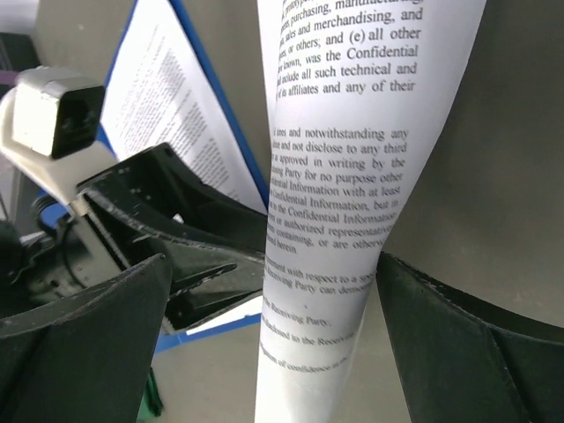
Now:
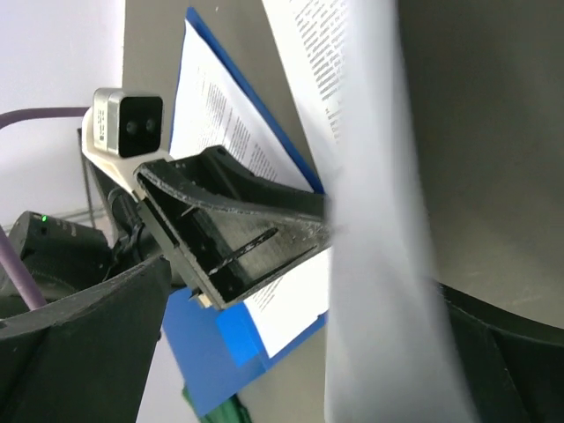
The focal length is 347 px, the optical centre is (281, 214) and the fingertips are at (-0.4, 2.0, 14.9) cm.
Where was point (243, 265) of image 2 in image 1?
[196, 293]
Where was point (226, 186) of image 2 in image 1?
[177, 198]
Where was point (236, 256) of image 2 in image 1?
[191, 286]
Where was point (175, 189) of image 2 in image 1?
[130, 217]
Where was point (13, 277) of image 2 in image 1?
out of view
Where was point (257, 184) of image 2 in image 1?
[210, 198]
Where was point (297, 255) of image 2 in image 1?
[253, 290]
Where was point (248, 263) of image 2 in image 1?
[200, 291]
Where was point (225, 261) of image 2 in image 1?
[179, 291]
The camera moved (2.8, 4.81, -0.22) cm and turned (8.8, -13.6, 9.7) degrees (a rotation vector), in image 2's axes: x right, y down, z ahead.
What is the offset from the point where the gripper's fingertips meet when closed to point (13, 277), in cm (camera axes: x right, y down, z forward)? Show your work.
In image 1: out of view, so can't triangulate
Estimated depth ≈ 20.1 cm
Right of the camera ≈ -15.8 cm
Down from the camera ≈ 3.7 cm
Offset = (right, down, depth) − fingertips = (-15.8, 3.7, 20.1) − (-0.4, 2.0, 14.9) = (-15.4, 1.7, 5.2) cm
If I closed now, would that point be between the fingertips? no
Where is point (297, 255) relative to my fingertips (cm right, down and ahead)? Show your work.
In image 1: (253, 290)
Lens distortion: small
Corrected for the turn = (253, 290) rotated by (-8.8, 13.6, -9.7) degrees = (355, 346)
Parallax in y = 346 − 255 = 91 px
Pixels from centre = 346 − 214 = 132 px
Depth = (focal length × move down − pixels from centre × move ahead) / parallax = (347 × 4.81 − 132 × (-0.22)) / 91 = (1669.07 − (-29.04)) / 91 = 1698.11 / 91 = 18.7 cm
Right of the camera = (x − centre x) × depth / focal length = (297 − 281) × 18.7 / 347 = 0.9 cm
Down from the camera = (y − centre y) × depth / focal length = (255 − 214) × 18.7 / 347 = 2.2 cm
Offset = (right, down, depth) − fingertips = (0.9, 2.2, 18.7) − (-0.4, 2.0, 14.9) = (1.3, 0.2, 3.8) cm
If I closed now, would that point be between the fingertips? no
